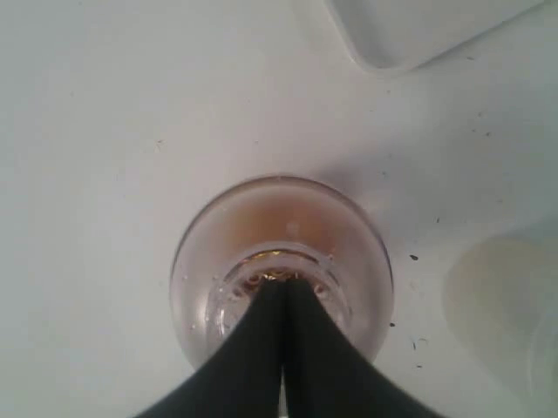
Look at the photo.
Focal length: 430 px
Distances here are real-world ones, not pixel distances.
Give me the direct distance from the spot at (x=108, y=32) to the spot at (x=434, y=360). ~34.1 cm.
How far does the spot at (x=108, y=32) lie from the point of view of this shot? ~32.5 cm.
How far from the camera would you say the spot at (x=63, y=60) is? ~32.6 cm.
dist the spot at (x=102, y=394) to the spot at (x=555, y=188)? ~36.4 cm.
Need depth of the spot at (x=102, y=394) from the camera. ~32.2 cm.
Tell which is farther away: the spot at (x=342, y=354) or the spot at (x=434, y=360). The spot at (x=434, y=360).
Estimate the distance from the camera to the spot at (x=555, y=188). ~31.3 cm.
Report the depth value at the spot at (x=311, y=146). ~31.8 cm.
